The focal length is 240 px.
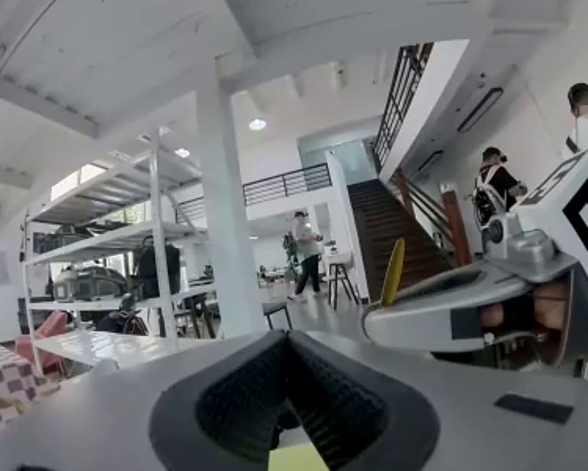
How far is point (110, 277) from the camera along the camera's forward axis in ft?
5.109

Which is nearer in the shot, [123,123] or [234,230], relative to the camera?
[234,230]

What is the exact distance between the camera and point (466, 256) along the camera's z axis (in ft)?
9.832

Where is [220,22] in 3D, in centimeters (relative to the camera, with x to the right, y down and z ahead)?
(-49.5, -142.7, 119.4)

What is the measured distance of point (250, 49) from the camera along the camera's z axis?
4.847 ft

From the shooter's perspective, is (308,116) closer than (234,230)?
No

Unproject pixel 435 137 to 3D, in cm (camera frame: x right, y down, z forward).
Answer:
(288.5, -194.6, 416.0)

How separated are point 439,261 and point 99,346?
4.737 meters

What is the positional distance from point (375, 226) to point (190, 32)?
463.5cm

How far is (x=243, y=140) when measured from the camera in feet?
21.691

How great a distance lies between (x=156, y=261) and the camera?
1128mm

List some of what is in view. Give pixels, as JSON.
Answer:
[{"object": "spoon", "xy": [392, 267]}]

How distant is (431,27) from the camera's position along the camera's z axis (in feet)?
4.622

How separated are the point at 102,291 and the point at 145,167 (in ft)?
3.258

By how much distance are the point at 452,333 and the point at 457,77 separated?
3.177m

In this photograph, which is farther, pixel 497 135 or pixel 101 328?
pixel 497 135

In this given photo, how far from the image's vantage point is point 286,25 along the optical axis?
4.925ft

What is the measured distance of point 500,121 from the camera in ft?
9.298
